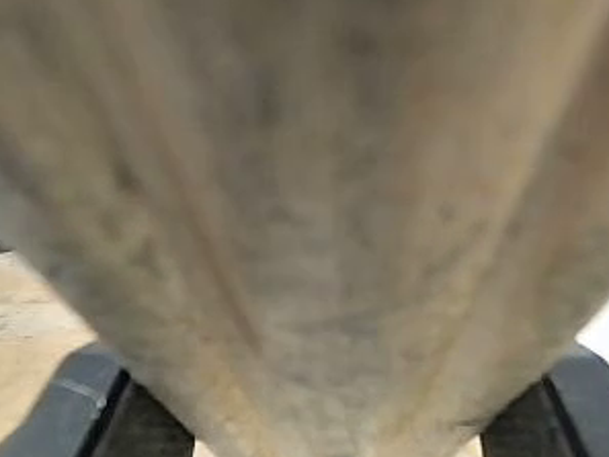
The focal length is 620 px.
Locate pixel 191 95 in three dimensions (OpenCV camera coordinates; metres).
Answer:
(-0.008, -0.009, 0.045)

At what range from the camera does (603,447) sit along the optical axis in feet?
0.190

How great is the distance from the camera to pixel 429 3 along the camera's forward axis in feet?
0.130

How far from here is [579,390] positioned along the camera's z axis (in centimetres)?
6.3

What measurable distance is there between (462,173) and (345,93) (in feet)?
0.040

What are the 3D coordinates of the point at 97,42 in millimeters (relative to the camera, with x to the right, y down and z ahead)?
(-14, -12, 44)

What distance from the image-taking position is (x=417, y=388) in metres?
0.066

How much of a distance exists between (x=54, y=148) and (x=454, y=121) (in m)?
0.030

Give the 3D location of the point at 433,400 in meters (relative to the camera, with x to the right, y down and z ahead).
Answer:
(0.015, 0.020, 0.069)

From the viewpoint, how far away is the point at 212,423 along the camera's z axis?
0.240 feet

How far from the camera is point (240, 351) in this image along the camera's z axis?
0.063m

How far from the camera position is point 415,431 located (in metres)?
0.074

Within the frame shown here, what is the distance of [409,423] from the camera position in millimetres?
72

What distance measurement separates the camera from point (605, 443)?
58 mm
